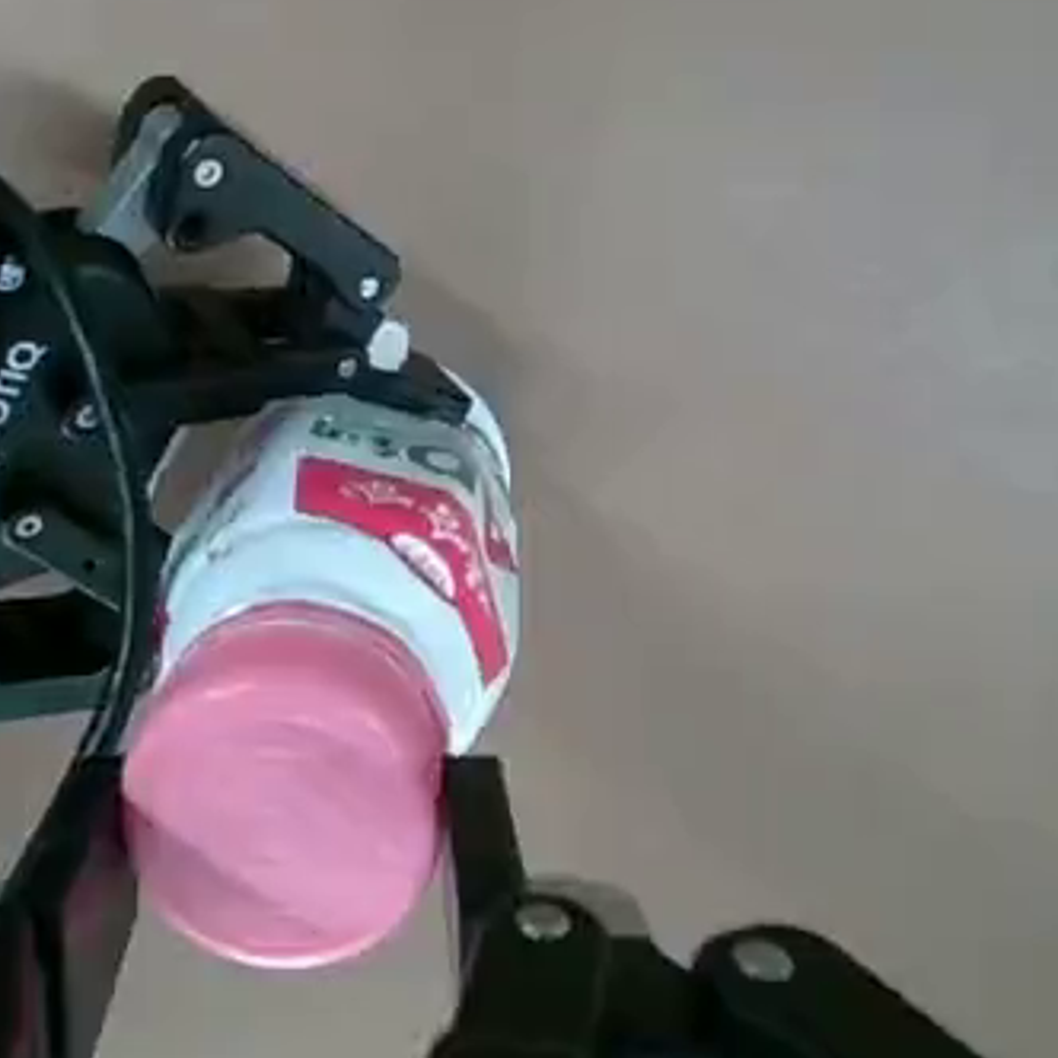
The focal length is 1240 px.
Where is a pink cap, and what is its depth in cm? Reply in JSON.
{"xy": [282, 775], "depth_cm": 14.1}
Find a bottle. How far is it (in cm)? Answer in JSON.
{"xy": [339, 623], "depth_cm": 15.6}
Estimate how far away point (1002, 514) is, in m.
0.335
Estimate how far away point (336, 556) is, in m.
0.179
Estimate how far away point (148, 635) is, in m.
0.191
